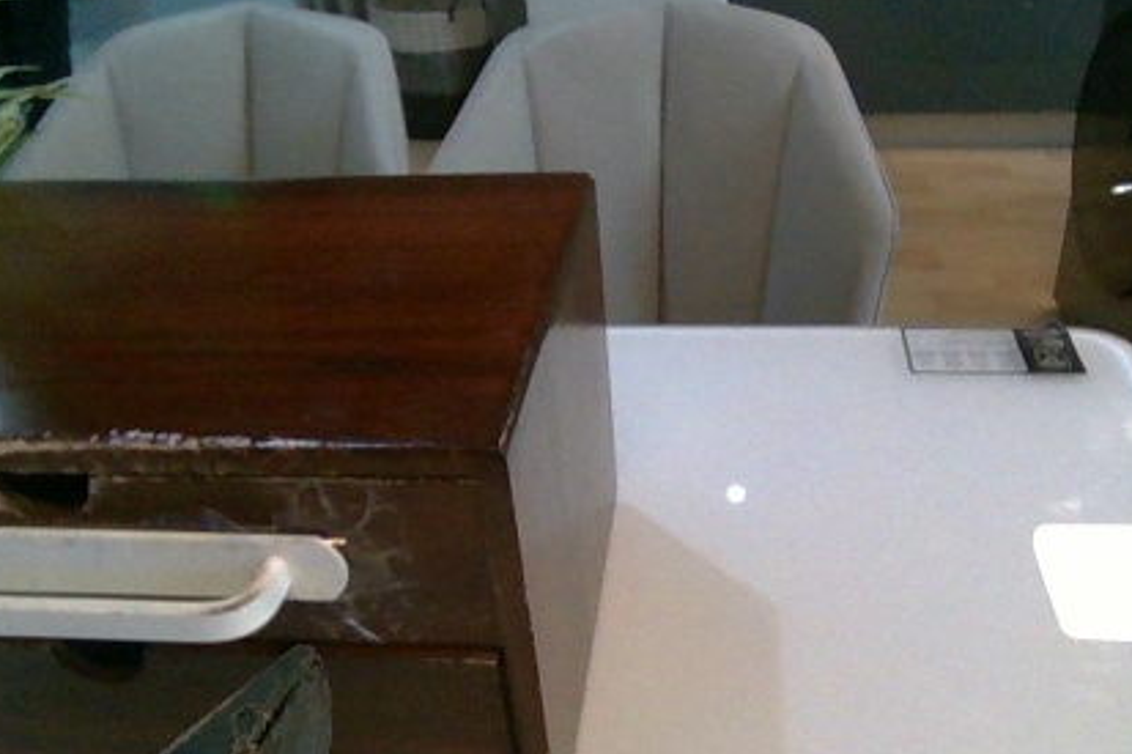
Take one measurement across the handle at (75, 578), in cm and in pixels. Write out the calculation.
Real span ≈ 4.1 cm
Endpoints: (74, 641), (77, 531)
Span in the image = √((77 - 74)² + (641 - 531)²) = 110 px
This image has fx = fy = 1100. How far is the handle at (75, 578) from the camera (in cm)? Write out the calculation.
Distance = focal length · real span / span in the image = 1100 · 4.1 / 110 = 41.0 cm
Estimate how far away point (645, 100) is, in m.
1.205
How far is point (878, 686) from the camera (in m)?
0.573
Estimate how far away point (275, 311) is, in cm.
45.1
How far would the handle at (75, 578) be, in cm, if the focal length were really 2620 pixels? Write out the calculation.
Distance = focal length · real span / span in the image = 2620 · 4.1 / 110 = 97.7 cm
